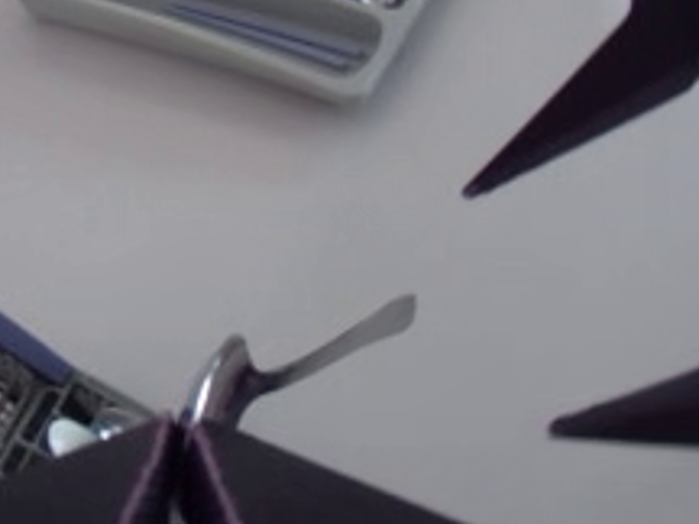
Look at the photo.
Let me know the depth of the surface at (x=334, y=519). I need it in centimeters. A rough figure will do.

6 centimeters

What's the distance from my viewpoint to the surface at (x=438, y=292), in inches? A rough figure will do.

17 inches

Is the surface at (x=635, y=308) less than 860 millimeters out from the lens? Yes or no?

yes

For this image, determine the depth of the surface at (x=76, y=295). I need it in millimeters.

450 millimeters

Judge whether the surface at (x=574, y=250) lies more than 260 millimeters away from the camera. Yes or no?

yes

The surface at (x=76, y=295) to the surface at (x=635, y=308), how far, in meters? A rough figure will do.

0.36 meters

